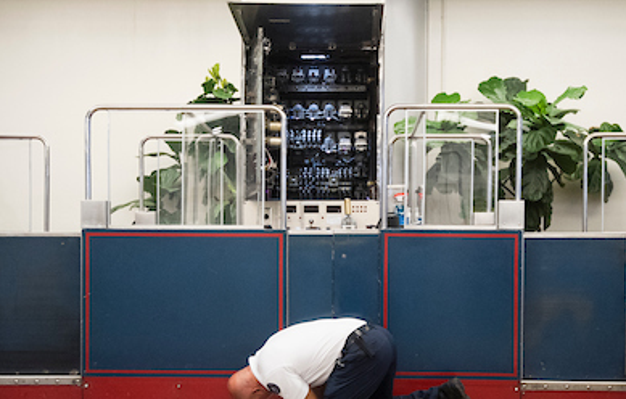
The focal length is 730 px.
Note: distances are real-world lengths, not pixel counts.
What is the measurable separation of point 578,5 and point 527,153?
114 inches

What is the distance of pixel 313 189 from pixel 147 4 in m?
4.42

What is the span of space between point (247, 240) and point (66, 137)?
20.3 ft

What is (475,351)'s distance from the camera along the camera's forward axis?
473 cm

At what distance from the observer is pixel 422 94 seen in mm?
9677

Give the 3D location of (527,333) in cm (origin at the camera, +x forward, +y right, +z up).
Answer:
(481, 141, -88)

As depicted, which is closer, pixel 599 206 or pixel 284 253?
pixel 284 253

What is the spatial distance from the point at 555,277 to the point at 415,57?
532 centimetres

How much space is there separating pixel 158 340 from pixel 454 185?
109 inches

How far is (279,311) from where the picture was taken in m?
4.76

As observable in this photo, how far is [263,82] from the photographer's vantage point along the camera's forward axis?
23.2 ft

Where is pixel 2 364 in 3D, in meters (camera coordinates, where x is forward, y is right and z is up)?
(4.93, -2.10, -1.12)

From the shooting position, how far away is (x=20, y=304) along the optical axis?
4.96m

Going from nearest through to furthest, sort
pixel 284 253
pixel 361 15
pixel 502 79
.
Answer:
pixel 284 253 < pixel 361 15 < pixel 502 79

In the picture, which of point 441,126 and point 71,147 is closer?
point 441,126

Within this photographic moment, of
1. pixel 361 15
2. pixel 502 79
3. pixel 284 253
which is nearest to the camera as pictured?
pixel 284 253

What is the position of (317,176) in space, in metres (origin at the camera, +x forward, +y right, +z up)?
(7.46, 0.05, 0.24)

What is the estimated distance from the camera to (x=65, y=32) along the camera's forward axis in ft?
33.2

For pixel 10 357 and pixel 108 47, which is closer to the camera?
pixel 10 357

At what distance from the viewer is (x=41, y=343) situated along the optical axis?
4.94m

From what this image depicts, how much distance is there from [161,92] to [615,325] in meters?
7.15

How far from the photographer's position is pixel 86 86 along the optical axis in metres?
10.1

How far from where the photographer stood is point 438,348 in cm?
474
